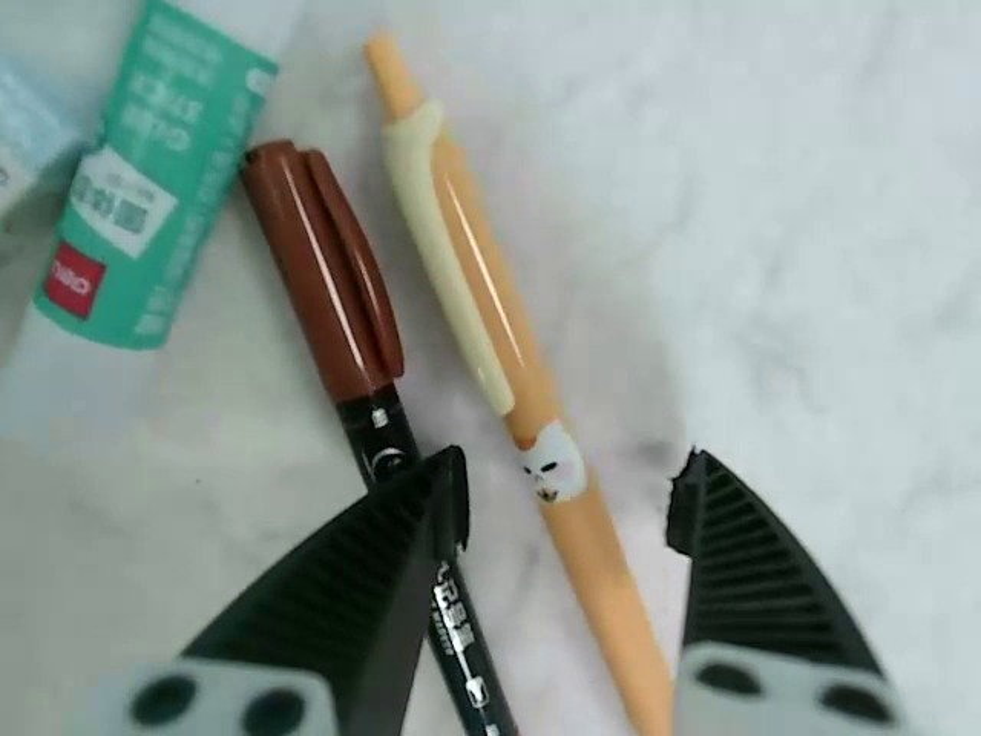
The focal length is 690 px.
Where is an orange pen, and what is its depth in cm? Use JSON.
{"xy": [434, 184], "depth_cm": 11.5}
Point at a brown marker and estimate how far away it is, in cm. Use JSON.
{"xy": [322, 252], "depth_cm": 11.3}
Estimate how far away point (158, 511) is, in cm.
13.6
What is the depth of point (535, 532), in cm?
13.7
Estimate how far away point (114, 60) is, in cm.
11.5
